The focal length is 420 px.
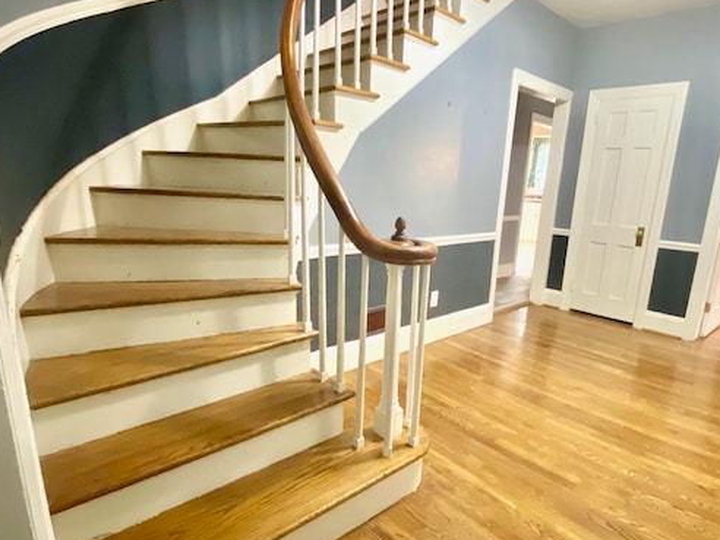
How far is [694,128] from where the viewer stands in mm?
3200

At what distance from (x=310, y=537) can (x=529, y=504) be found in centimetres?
86

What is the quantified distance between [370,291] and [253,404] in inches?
53.2

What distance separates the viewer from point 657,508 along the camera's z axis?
1516 mm

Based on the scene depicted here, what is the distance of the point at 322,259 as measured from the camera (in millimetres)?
1577

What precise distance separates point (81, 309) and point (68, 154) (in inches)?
32.4

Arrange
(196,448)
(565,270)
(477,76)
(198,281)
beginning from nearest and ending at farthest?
(196,448) → (198,281) → (477,76) → (565,270)

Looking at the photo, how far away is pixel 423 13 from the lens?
253 cm

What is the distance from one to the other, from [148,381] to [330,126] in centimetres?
139

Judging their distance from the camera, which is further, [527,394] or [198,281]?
[527,394]

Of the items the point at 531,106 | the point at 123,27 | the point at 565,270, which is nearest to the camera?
the point at 123,27

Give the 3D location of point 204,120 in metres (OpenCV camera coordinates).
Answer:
(-0.86, -0.83, 2.49)

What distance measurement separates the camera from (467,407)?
227cm

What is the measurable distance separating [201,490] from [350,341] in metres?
1.38

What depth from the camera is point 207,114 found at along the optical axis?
2.50 meters

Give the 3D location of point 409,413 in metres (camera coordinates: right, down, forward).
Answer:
(0.20, 0.56, 1.60)

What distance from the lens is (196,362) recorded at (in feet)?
4.73

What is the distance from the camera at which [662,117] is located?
334cm

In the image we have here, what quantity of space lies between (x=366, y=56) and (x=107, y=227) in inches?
60.0

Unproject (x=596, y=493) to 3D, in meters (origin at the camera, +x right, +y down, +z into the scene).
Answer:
(0.98, 0.93, 1.60)

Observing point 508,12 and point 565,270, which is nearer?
point 508,12

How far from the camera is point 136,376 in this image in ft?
4.36
